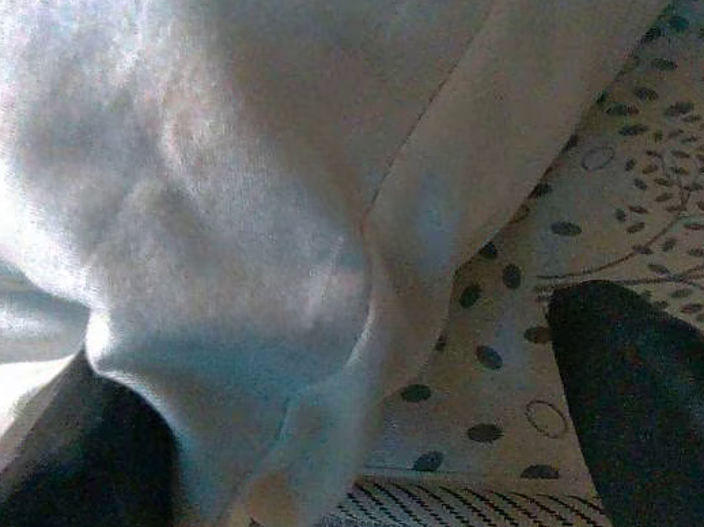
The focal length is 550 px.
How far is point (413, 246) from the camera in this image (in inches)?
3.16

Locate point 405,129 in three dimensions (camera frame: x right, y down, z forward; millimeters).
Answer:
(8, -19, 79)

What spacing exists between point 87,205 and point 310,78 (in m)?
0.030

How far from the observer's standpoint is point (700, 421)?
62mm

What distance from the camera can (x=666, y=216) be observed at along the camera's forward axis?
0.133 metres

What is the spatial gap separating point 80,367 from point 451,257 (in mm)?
54

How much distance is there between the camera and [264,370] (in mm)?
66

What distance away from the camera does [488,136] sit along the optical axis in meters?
0.093

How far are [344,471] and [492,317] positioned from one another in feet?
0.198

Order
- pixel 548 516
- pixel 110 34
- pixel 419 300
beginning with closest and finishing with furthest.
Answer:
1. pixel 110 34
2. pixel 419 300
3. pixel 548 516

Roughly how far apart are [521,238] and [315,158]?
0.281 feet

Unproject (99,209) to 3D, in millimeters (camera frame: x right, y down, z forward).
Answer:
(-28, -6, 61)

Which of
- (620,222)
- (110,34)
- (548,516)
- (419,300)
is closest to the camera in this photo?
(110,34)

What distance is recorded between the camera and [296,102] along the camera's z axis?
0.214 feet

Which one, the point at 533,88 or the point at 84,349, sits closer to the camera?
the point at 84,349

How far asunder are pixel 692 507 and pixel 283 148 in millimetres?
61

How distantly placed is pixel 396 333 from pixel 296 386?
1.4 centimetres

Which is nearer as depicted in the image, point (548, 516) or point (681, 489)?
point (681, 489)

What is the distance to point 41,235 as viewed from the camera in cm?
6.0

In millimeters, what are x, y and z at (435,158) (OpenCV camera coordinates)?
(12, -15, 81)

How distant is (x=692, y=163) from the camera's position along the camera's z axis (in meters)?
0.137

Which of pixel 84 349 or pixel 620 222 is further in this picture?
pixel 620 222

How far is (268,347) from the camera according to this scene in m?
0.065
